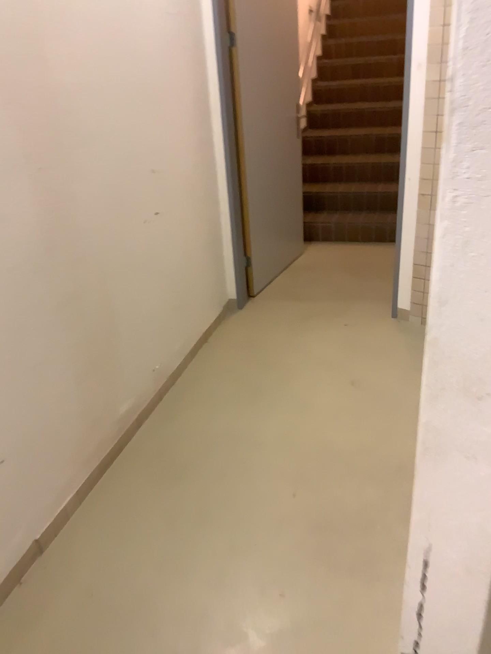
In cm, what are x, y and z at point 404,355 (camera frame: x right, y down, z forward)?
(80, 18, 275)

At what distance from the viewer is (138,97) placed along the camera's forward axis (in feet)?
7.22

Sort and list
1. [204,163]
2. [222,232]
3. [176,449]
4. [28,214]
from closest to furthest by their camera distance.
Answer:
[28,214]
[176,449]
[204,163]
[222,232]

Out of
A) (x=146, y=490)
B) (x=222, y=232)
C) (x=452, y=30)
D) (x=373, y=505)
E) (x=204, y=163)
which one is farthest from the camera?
(x=222, y=232)

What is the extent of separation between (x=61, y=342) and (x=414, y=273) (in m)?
1.97

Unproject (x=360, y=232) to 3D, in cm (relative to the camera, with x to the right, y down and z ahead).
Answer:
(92, -69, 435)

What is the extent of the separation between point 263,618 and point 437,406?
43.2 inches

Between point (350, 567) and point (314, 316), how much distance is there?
175cm

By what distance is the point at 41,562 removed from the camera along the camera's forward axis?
1749 mm

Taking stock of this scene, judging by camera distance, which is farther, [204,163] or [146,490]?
[204,163]

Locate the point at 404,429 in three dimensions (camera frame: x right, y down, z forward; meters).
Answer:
(0.65, 0.44, 2.21)

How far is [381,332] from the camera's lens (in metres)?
2.99

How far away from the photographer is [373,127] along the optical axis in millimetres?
4598

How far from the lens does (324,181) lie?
15.5ft

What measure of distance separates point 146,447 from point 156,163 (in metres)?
1.22

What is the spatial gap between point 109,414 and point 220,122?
1738 millimetres

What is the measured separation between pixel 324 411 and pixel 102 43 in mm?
1675

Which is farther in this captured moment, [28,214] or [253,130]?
[253,130]

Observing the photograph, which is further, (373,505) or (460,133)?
(373,505)

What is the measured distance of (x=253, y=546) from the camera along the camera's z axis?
1.74m

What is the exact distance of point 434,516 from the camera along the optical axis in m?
0.78

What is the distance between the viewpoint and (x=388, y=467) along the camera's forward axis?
6.59 feet

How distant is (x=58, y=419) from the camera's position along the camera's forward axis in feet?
6.03
